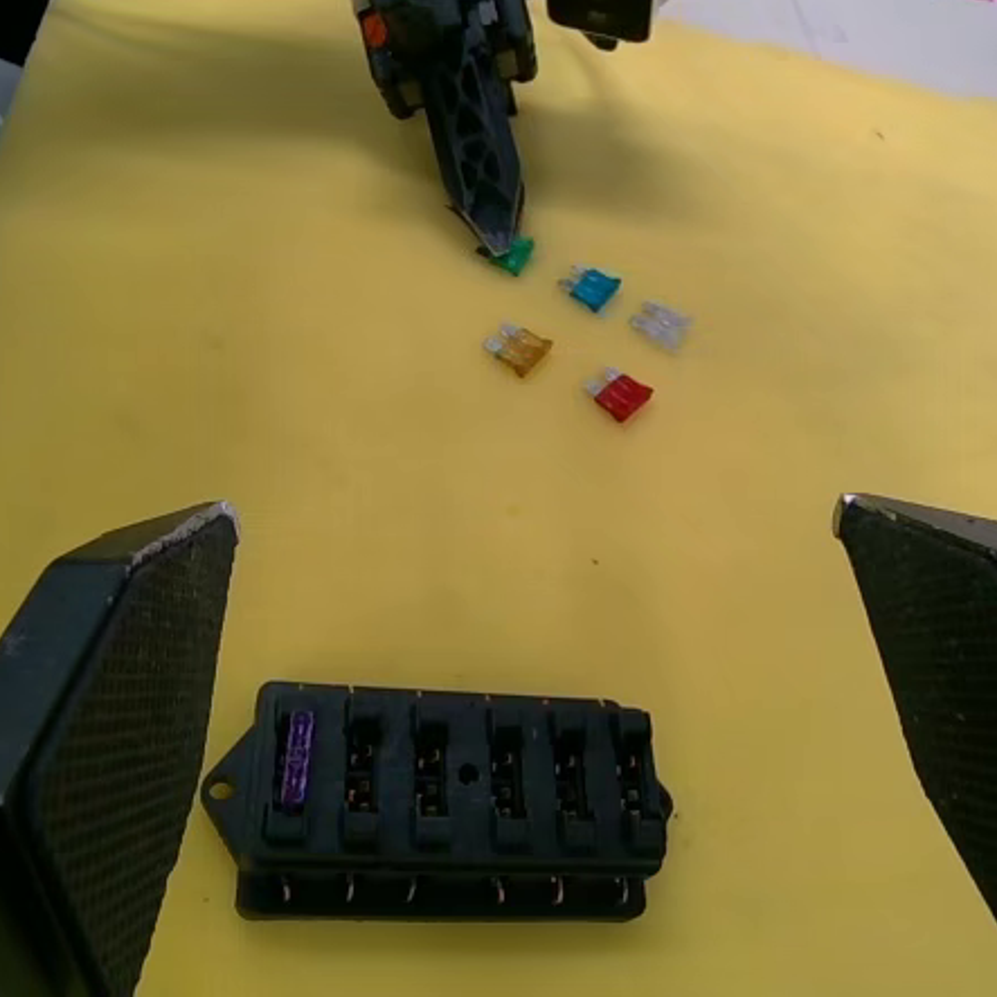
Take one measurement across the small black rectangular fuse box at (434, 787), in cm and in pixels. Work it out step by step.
Physical span ≈ 4.6 cm
Edge pixels: (433, 917), (436, 692)
Apparent span = √((436 − 433)² + (917 − 692)²) = 225 px
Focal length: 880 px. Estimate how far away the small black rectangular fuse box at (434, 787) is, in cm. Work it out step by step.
Depth = focal length × physical span / apparent span = 880 × 4.6 / 225 = 18.0 cm
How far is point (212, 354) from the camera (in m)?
0.259
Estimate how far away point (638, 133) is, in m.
0.382
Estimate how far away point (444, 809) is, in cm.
18.1
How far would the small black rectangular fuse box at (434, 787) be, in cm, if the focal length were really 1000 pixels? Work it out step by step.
Depth = focal length × physical span / apparent span = 1000 × 4.6 / 225 = 20.4 cm
